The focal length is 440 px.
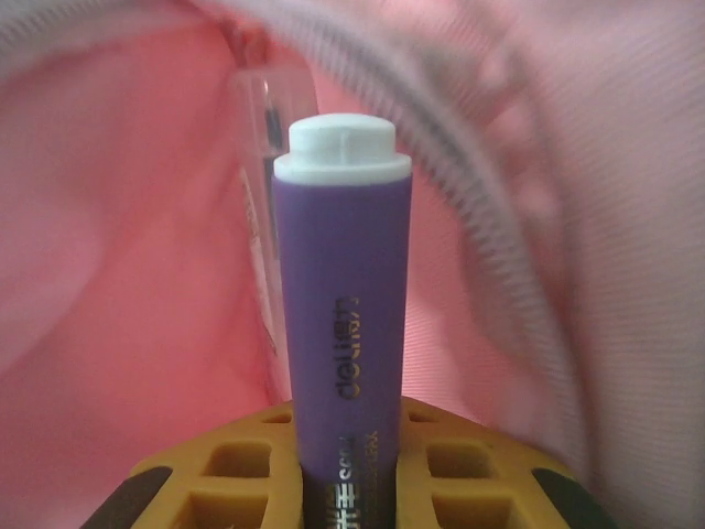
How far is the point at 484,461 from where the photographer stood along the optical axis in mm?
70

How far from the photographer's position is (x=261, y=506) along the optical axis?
57mm

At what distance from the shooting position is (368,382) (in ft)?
0.187

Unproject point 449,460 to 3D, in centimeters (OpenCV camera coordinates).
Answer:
(1.7, 3.3, 7.2)

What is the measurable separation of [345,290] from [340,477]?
0.028m

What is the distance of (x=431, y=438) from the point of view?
7.2 cm

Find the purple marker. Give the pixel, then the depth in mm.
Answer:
(342, 309), 52 mm

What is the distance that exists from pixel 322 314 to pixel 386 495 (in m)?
0.032

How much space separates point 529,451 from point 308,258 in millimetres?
48

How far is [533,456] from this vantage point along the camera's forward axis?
66 millimetres

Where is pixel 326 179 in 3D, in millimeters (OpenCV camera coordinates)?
(-3, -9, 48)

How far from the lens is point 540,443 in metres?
0.073

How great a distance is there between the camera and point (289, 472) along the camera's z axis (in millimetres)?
63

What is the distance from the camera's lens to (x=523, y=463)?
0.065 meters
